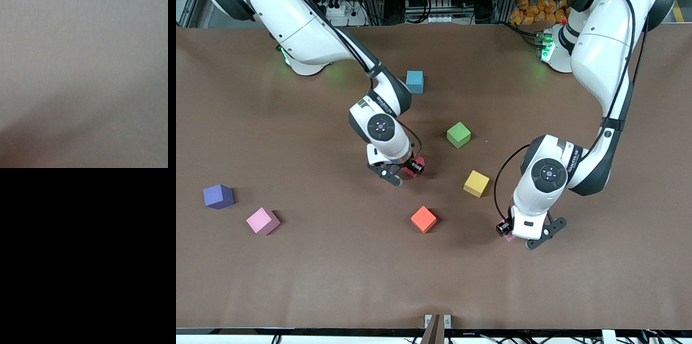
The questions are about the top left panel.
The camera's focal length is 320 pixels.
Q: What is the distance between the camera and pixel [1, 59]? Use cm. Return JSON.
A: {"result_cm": 15.6}
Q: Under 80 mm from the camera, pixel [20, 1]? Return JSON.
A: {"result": false}
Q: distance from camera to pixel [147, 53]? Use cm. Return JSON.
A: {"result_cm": 16.6}
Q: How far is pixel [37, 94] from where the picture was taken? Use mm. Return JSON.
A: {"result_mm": 161}
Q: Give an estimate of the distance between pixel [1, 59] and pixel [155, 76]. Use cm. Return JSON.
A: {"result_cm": 7.8}
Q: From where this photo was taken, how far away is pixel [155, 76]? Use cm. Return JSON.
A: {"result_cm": 16.9}
